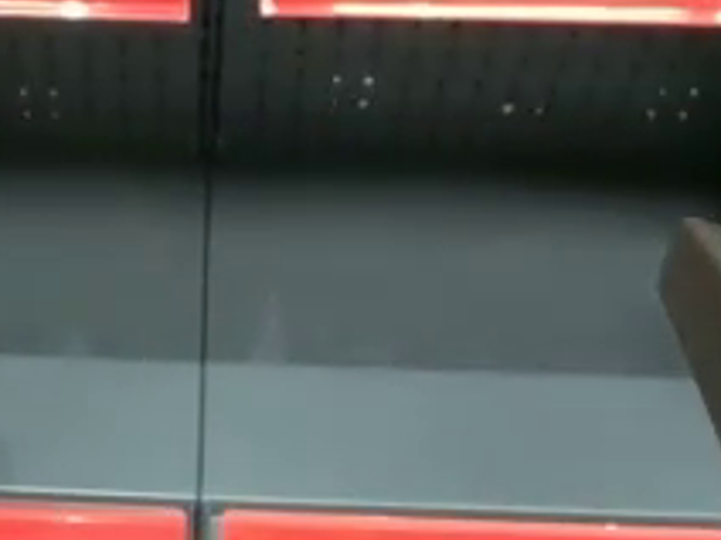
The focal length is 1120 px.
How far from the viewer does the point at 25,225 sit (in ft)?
2.398

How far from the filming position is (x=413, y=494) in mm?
669

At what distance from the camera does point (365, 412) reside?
0.695m

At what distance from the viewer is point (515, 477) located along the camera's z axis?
2.247ft

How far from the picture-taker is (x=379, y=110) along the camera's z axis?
790 millimetres

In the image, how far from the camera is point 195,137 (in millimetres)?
787

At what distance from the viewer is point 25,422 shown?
2.131 ft

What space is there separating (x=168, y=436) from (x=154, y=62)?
249 millimetres

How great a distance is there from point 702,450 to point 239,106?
36.6 centimetres

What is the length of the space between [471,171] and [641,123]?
11.9 centimetres

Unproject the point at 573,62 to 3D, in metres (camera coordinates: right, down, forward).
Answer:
(0.134, -0.137, 0.772)

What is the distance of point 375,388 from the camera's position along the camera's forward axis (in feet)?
2.316

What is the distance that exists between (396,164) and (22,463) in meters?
0.343

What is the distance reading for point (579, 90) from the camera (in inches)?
31.20

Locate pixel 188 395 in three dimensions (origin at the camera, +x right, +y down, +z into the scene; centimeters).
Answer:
(-10.8, 7.8, 67.9)

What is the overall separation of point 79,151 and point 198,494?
27.5 cm

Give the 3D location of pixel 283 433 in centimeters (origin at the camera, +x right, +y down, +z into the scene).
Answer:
(-4.9, 9.9, 67.8)

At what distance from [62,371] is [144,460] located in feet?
0.257
